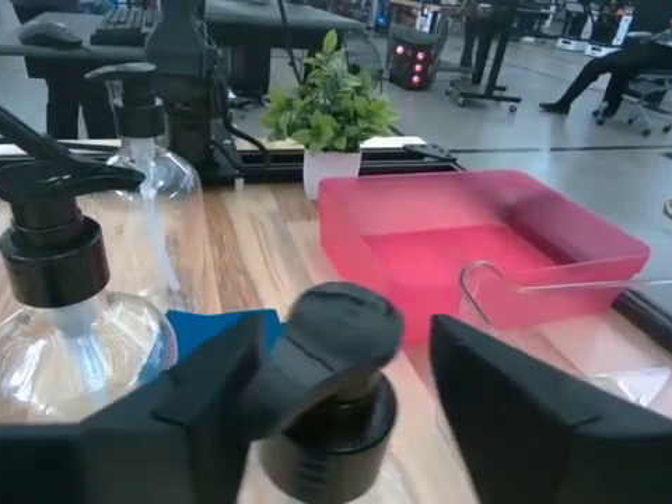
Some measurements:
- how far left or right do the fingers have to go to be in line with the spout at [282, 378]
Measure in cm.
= 1.4 left
